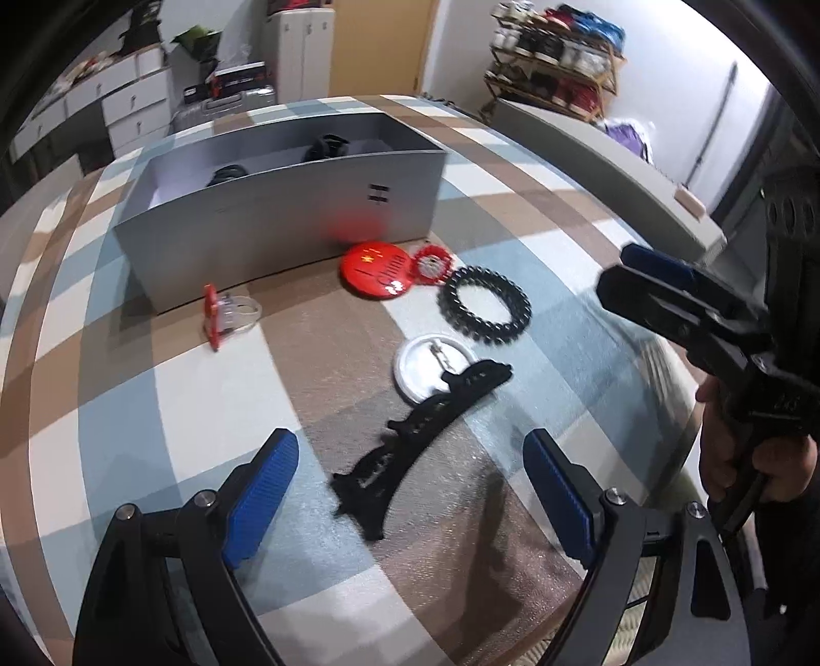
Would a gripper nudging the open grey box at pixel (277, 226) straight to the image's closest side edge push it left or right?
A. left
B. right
A
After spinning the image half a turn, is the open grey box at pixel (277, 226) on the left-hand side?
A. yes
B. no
B
